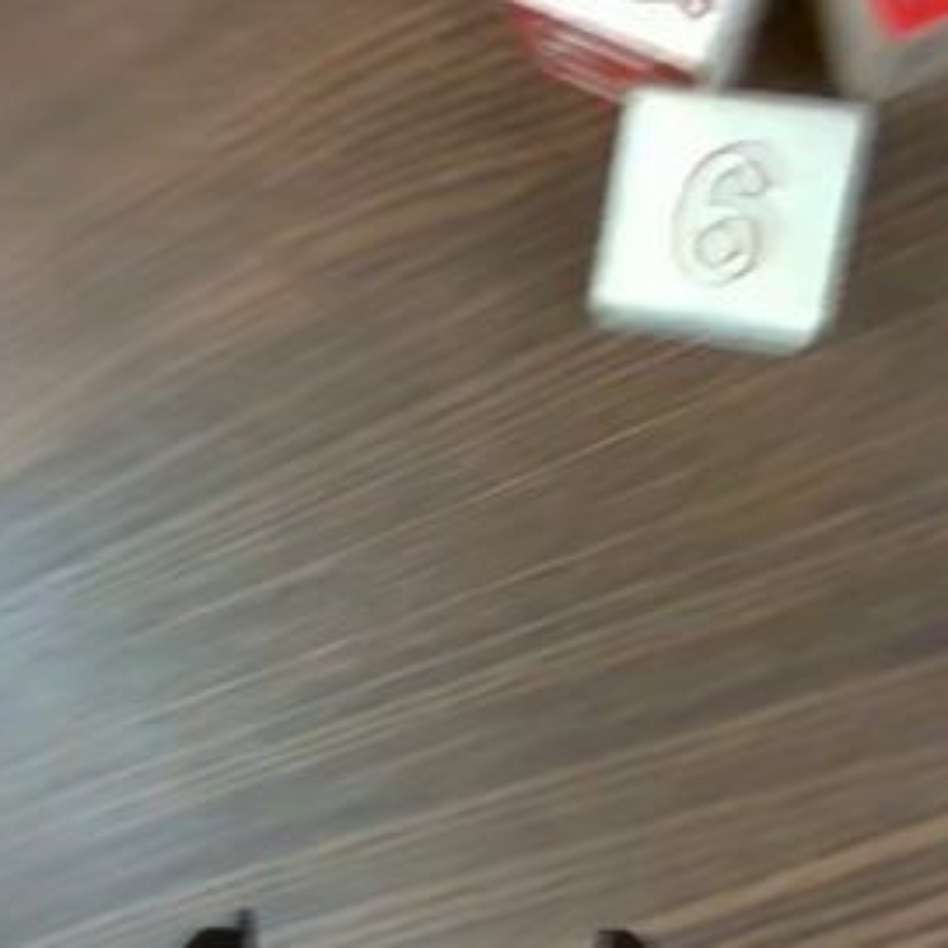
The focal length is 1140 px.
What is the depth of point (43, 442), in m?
0.209
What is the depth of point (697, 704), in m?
0.186
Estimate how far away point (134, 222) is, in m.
0.201
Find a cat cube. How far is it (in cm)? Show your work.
Location: (736, 173)
Edges: (711, 339), (749, 97)
Size in the image = √((749 − 711)² + (339 − 97)²) = 245 px
Real size ≈ 3.1 cm
Depth = focal length × real size ÷ size in the image = 1140 × 3.1 ÷ 245 = 14.4 cm
